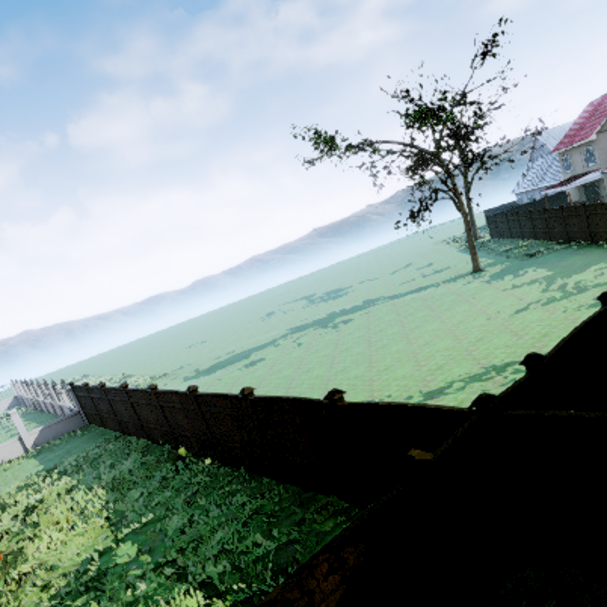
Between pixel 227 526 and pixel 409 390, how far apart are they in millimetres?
6983

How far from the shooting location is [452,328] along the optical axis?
20374mm

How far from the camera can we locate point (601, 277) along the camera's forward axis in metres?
19.9

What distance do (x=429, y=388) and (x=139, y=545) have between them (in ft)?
29.0

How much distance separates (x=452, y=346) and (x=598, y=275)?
8354 mm

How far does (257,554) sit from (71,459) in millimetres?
15235

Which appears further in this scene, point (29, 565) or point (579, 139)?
point (579, 139)

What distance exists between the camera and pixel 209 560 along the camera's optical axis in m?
9.18

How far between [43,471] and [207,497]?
1224cm

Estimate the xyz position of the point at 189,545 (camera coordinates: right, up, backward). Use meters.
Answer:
(-2.38, -5.17, -10.06)

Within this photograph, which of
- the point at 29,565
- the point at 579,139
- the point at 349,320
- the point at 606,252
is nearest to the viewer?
the point at 29,565

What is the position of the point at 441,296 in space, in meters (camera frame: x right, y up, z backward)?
(8.38, 0.31, -28.50)

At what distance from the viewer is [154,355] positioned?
54587 millimetres

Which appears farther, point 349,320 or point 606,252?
point 349,320

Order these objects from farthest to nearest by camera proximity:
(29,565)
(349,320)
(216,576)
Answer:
1. (349,320)
2. (29,565)
3. (216,576)

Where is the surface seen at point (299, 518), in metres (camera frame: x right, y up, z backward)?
(-0.06, -4.48, -9.67)

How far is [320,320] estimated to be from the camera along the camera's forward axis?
117 ft

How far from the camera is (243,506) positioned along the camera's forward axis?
36.0 ft

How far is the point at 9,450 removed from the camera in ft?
84.4

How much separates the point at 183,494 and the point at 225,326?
4649 cm

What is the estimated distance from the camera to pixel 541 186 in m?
57.2

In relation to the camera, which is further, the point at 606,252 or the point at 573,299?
the point at 606,252

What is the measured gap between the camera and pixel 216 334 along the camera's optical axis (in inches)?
2127
